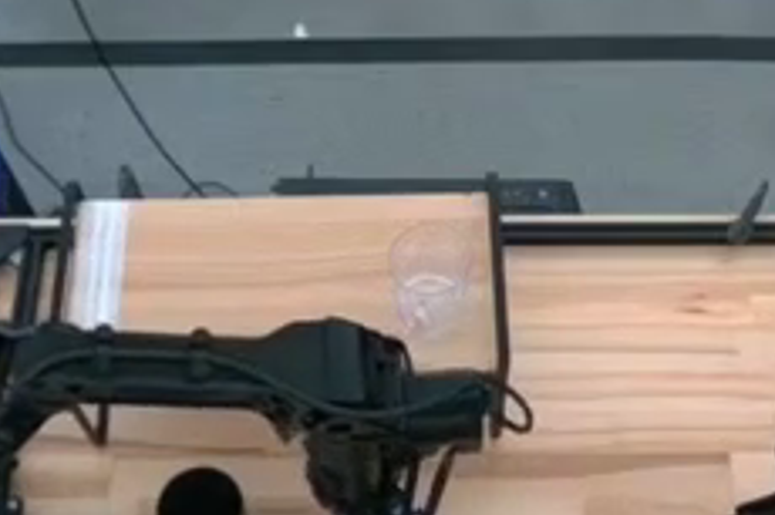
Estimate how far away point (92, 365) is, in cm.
68.0
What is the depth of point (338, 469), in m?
0.820
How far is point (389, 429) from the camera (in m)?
0.744
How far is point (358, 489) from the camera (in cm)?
85.0
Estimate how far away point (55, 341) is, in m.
0.677
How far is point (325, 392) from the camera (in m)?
0.711
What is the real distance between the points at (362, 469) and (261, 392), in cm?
14.2
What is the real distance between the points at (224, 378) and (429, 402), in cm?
15.3
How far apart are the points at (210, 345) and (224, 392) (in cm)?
3.4
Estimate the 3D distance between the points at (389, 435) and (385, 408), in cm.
2.2
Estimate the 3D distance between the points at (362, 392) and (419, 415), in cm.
7.4
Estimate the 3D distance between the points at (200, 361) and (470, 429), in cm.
20.3
